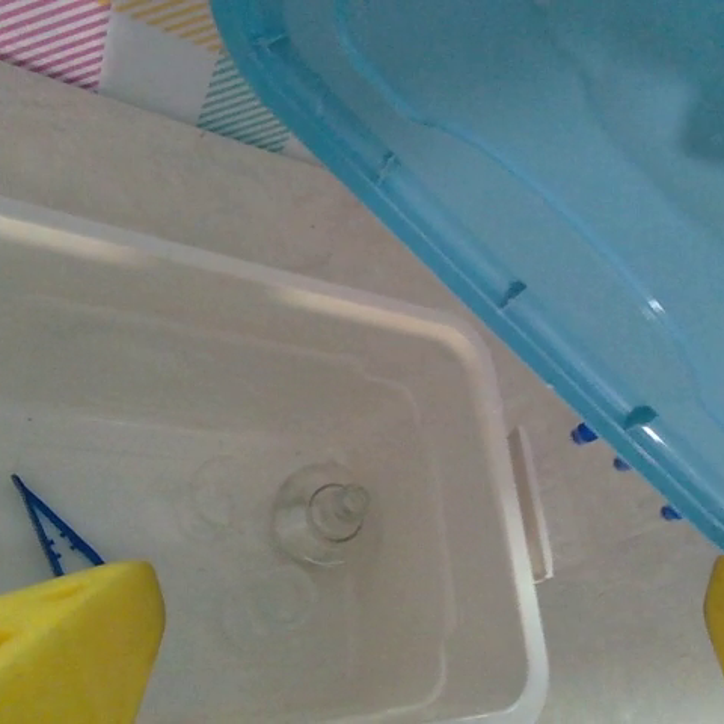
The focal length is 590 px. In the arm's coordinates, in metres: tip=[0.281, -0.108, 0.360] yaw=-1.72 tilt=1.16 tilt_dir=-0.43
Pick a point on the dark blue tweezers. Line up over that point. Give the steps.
Dark blue tweezers: at (35, 506)
Going straight down, the gripper lands: below the image
Error right in the image: about -0.072 m
Error up in the image: about 0.114 m
Image right, in the arm's axes = (cos(yaw), sin(yaw)) = (cos(-1.72), sin(-1.72)) = (-0.149, -0.989)
Image up, in the arm's axes = (-sin(yaw), cos(yaw)) = (0.989, -0.149)
Move = error right * image right + error up * image up = -0.072 * (-0.149, -0.989) + 0.114 * (0.989, -0.149) = (0.123, 0.054) m
New position = tip + move = (0.281, -0.108) + (0.123, 0.054) = (0.404, -0.054) m
Length of the move = sqrt(0.123^2 + 0.054^2) = 0.134 m
Already lined up (within 0.02 m)? 0.134 >= 0.02, so no
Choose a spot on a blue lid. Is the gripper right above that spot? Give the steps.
Blue lid: at (677, 198)
Going straight down, the gripper lands: below the image
Error right in the image: about 0.064 m
Error up in the image: about 0.108 m
Image right, in the arm's axes = (cos(yaw), sin(yaw)) = (cos(-1.72), sin(-1.72)) = (-0.149, -0.989)
Image up, in the arm's axes = (-sin(yaw), cos(yaw)) = (0.989, -0.149)
Move = error right * image right + error up * image up = 0.064 * (-0.149, -0.989) + 0.108 * (0.989, -0.149) = (0.097, -0.079) m
New position = tip + move = (0.281, -0.108) + (0.097, -0.079) = (0.378, -0.187) m
Length of the move = sqrt(0.097^2 + (-0.079)^2) = 0.125 m
Lined up (within 0.02 m)? 0.125 >= 0.02, so no
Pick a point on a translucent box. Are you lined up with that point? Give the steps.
Translucent box: at (481, 364)
Going straight down, the gripper lands: below the image
Error right in the image: about 0.142 m
Error up in the image: about 0.196 m
Image right, in the arm's axes = (cos(yaw), sin(yaw)) = (cos(-1.72), sin(-1.72)) = (-0.149, -0.989)
Image up, in the arm's axes = (-sin(yaw), cos(yaw)) = (0.989, -0.149)
Move = error right * image right + error up * image up = 0.142 * (-0.149, -0.989) + 0.196 * (0.989, -0.149) = (0.173, -0.170) m
New position = tip + move = (0.281, -0.108) + (0.173, -0.170) = (0.454, -0.278) m
Length of the move = sqrt(0.173^2 + (-0.170)^2) = 0.243 m
Lined up (within 0.02 m)? 0.243 >= 0.02, so no
